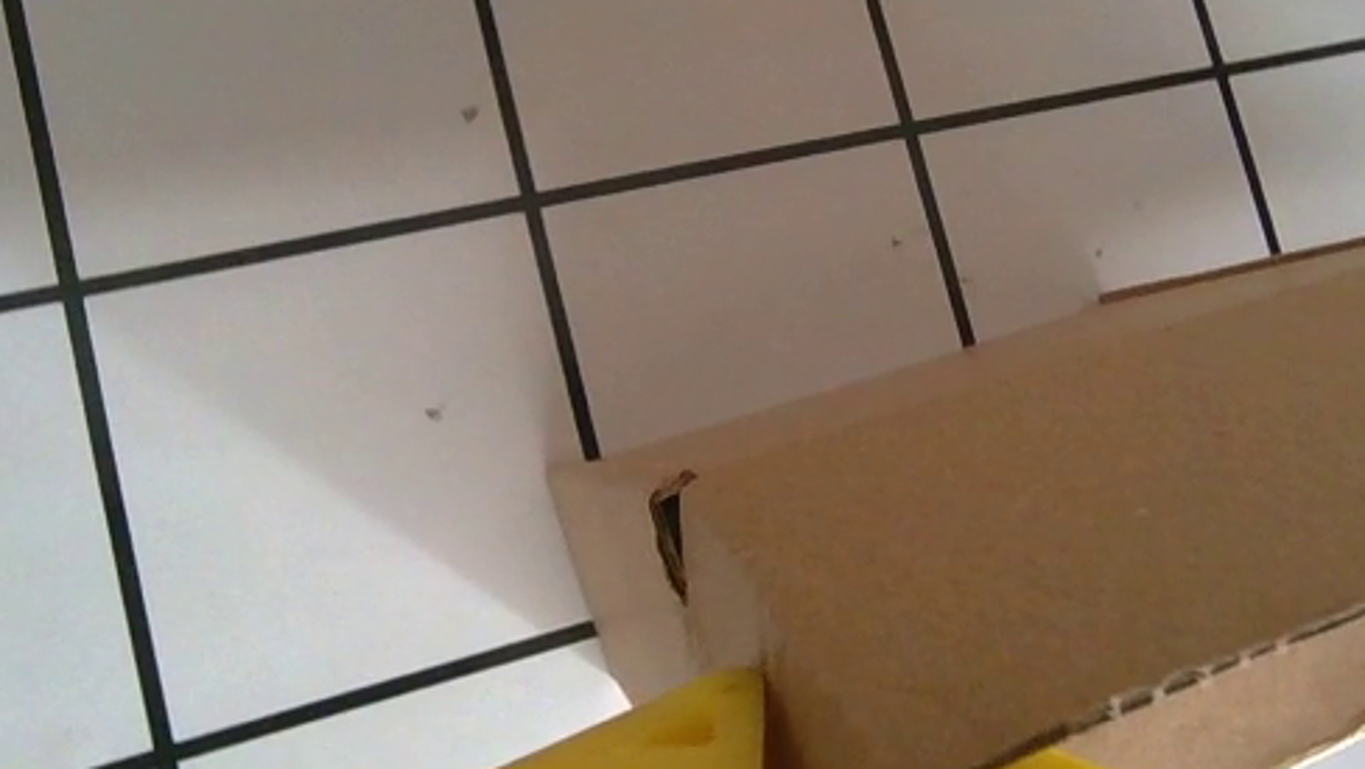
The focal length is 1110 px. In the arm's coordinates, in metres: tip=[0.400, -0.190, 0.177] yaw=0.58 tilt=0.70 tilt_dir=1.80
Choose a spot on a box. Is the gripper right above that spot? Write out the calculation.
Box: pixel (1187, 529)
Going straight down, the gripper lands at: (585, 612)
Gap right in the image: about 0.029 m
Gap up in the image: about 0.017 m
Image right, in the arm's axes = (cos(yaw), sin(yaw)) = (cos(0.58), sin(0.58)) = (0.836, 0.548)
Image up, in the arm's axes = (-sin(yaw), cos(yaw)) = (-0.548, 0.836)
Move = gap right * image right + gap up * image up = 0.029 * (0.836, 0.548) + 0.017 * (-0.548, 0.836) = (0.015, 0.030) m
Goal = tip + move = (0.400, -0.190) + (0.015, 0.030) = (0.415, -0.160) m
Length of the move = sqrt(0.015^2 + 0.030^2) = 0.034 m
Lined up (within 0.02 m)? 0.034 >= 0.02, so no
